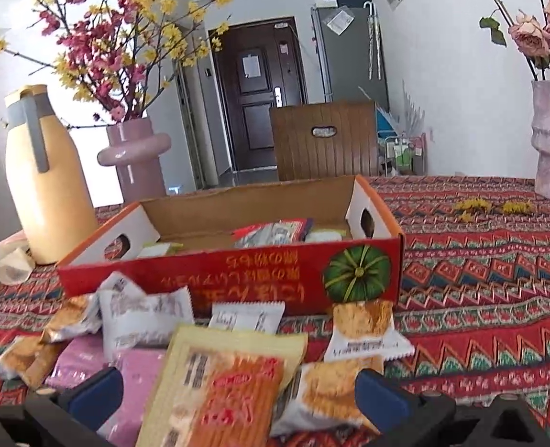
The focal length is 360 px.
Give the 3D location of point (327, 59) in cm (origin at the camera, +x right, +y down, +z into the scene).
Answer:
(48.3, -147.0, 290.9)

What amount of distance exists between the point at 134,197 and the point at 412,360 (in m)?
0.578

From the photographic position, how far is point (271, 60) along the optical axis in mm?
4548

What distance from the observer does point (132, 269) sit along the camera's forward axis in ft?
0.965

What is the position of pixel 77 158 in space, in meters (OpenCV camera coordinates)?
(-0.332, -0.124, 0.538)

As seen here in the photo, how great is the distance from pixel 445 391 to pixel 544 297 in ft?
0.586

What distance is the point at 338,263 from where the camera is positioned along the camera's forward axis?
283mm

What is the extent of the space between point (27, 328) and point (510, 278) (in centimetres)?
54.5

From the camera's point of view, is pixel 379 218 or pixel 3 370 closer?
pixel 3 370

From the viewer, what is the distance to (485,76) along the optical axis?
1.076 meters

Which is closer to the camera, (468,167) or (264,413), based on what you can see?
(264,413)

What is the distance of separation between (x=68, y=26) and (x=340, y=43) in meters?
2.831

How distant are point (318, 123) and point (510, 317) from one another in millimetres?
1121

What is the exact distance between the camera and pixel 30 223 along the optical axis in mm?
496

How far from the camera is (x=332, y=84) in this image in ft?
9.828

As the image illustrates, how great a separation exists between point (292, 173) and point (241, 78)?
12.531ft

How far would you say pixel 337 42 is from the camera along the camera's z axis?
283.2 centimetres

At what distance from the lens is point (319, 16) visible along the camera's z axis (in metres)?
2.765

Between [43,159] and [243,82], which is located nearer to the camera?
[43,159]

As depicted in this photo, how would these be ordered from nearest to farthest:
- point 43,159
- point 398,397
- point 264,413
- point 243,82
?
point 398,397 < point 264,413 < point 43,159 < point 243,82

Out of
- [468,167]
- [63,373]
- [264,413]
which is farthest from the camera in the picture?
[468,167]

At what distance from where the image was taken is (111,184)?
2.790 meters

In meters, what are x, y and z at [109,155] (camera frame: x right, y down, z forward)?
(-0.305, -0.138, 0.613)
